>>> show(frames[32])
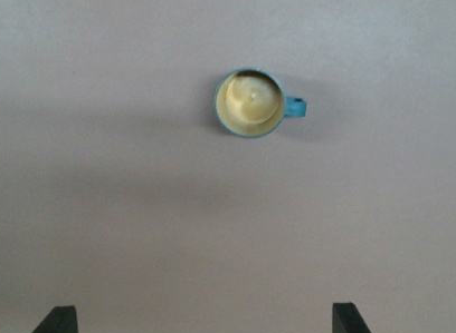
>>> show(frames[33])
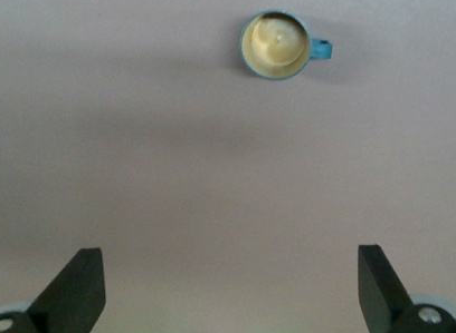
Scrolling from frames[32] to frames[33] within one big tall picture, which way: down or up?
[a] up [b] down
b
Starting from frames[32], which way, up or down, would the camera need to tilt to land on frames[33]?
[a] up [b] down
b
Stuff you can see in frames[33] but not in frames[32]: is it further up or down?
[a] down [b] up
a
